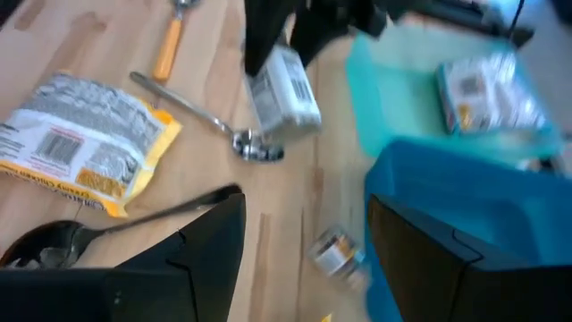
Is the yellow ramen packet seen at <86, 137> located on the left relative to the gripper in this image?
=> Yes
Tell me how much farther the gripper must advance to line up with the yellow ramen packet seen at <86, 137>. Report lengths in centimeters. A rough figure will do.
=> 14 centimeters in the pointing direction.
